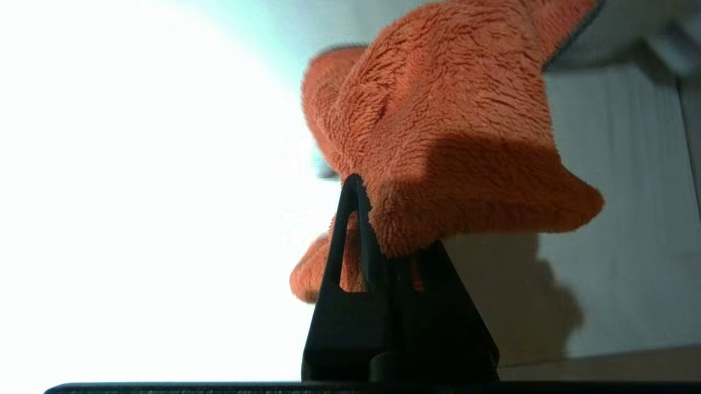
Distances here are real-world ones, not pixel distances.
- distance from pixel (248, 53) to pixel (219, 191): 125 mm
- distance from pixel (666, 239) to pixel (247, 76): 373 mm
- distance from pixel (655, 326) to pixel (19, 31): 605 mm
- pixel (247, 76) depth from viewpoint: 309 mm
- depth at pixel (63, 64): 319 mm
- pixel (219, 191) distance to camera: 306 mm
